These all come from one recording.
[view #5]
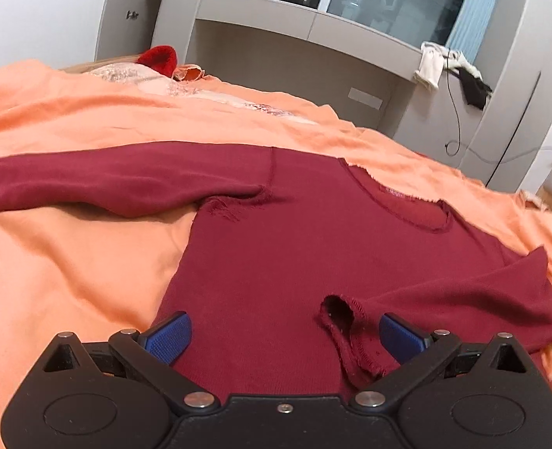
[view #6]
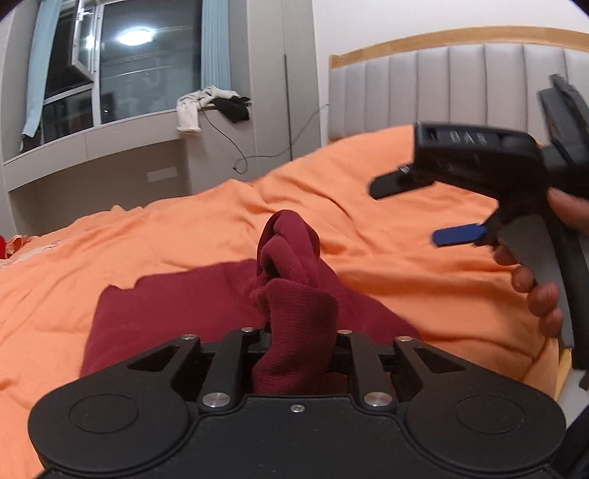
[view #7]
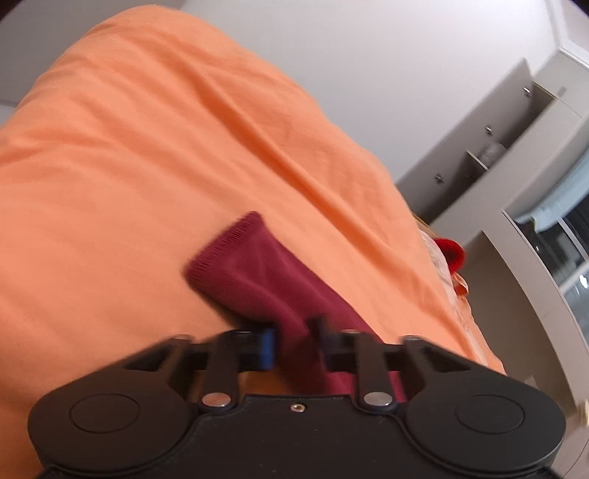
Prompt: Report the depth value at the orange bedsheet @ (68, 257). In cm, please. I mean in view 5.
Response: Roughly 15.9 centimeters.

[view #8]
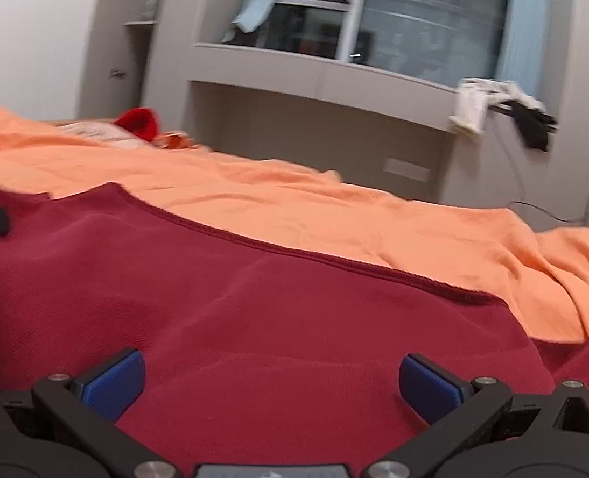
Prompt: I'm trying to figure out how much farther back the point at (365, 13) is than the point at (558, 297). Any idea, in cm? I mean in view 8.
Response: Roughly 199.1 centimeters.

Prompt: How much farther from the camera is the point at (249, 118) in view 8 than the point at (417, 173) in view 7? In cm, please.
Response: 61.7 centimeters.

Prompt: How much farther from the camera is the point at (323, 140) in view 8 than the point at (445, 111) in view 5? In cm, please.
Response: 91.1 centimeters.

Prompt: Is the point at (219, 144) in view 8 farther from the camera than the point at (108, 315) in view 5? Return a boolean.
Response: True

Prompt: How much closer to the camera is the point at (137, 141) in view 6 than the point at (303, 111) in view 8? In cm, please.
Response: 92.3 centimeters.

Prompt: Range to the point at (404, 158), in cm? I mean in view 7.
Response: Roughly 164.5 centimeters.

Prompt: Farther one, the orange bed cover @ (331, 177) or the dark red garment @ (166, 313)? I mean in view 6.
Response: The orange bed cover.

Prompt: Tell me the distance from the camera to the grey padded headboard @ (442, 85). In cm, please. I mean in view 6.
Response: Roughly 79.1 centimeters.

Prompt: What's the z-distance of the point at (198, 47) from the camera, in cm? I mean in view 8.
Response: Roughly 186.9 centimeters.

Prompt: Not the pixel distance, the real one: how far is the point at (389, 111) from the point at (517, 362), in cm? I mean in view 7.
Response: Roughly 193.3 centimeters.

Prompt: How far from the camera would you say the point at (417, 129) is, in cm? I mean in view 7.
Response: Roughly 148.4 centimeters.

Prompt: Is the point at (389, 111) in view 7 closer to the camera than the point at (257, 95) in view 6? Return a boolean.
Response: True

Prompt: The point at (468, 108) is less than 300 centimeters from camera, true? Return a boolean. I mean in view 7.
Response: True

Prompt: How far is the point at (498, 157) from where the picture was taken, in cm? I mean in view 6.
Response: Roughly 12.0 centimeters.

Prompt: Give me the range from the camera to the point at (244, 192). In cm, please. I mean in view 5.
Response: Roughly 28.2 centimeters.

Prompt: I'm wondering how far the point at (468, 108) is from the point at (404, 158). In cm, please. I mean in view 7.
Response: Roughly 59.7 centimeters.

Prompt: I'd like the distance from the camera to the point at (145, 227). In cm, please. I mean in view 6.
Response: Roughly 52.0 centimeters.

